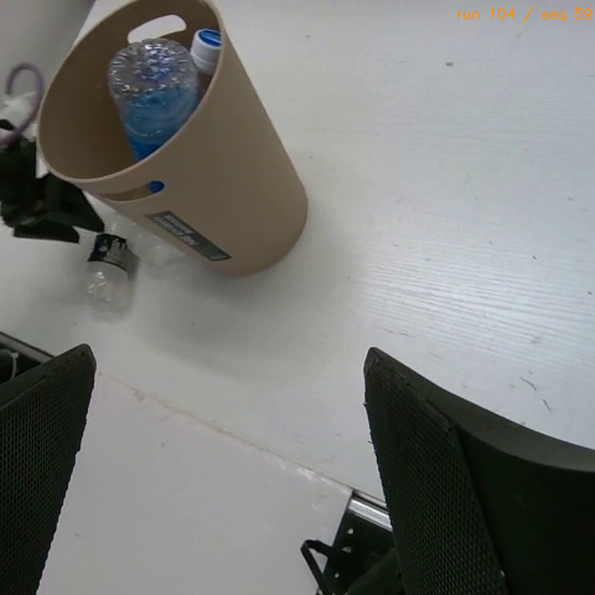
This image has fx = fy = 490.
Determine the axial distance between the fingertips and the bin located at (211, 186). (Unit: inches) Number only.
10.2
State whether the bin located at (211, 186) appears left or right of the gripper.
left
